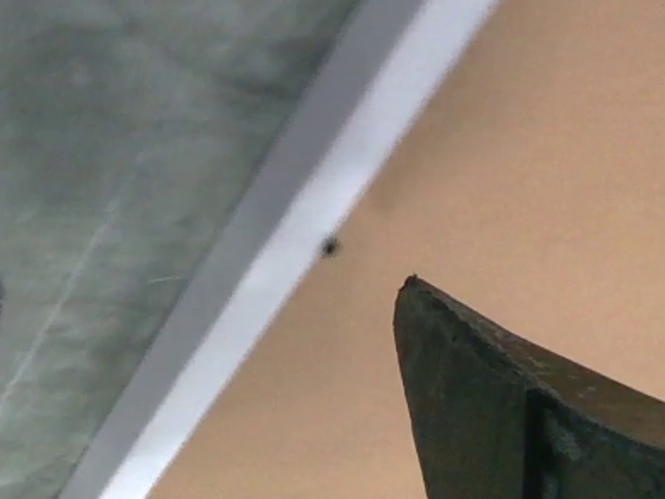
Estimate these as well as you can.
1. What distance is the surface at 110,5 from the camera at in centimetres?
Roughly 11.7 centimeters from the viewpoint.
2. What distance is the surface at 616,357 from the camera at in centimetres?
Roughly 31.0 centimeters from the viewpoint.
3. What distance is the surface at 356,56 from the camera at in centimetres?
Roughly 14.8 centimeters from the viewpoint.
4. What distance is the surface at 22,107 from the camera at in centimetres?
Roughly 12.1 centimeters from the viewpoint.
